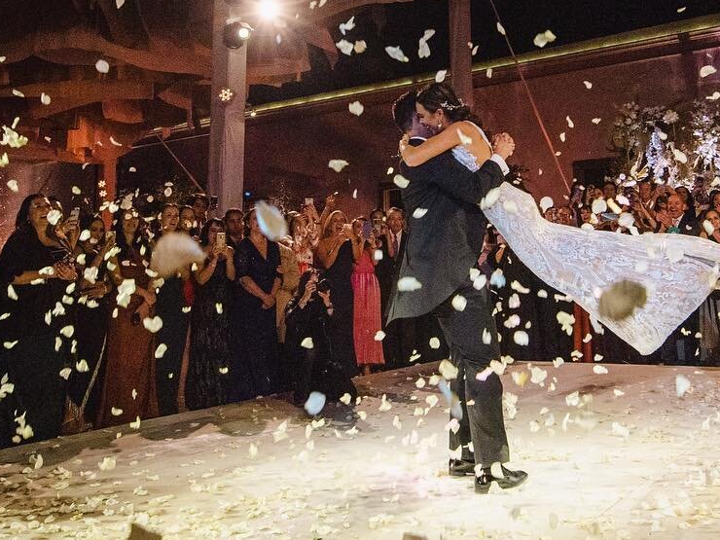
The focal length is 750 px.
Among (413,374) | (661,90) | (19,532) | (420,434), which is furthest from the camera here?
(661,90)

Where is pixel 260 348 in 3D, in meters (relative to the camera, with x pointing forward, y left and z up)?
(7.46, 0.92, -0.74)

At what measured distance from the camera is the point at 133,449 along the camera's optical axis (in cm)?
530

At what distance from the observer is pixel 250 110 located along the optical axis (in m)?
24.1

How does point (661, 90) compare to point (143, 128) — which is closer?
point (661, 90)

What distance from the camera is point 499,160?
13.0ft

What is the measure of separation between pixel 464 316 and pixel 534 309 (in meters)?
5.77

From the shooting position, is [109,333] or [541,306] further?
[541,306]

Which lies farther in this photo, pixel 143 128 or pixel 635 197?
pixel 143 128

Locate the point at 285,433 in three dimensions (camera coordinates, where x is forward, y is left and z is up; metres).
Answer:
(5.55, 0.50, -1.16)

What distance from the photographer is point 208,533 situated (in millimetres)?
3476

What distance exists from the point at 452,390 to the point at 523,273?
18.0ft

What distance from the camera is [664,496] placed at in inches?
139

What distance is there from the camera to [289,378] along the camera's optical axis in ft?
24.3

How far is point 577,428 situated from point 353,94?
60.9ft

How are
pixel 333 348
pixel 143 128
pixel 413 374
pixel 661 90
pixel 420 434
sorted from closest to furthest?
pixel 420 434 < pixel 333 348 < pixel 413 374 < pixel 661 90 < pixel 143 128

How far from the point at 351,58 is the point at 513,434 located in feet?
64.6

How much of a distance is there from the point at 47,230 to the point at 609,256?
4.13 metres

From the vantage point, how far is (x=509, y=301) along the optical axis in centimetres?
952

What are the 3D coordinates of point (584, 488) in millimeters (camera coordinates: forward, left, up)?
(3766, -1149, -1119)

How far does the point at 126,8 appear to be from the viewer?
1329 centimetres

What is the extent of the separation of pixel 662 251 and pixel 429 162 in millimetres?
1741

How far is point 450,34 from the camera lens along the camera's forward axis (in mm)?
12393
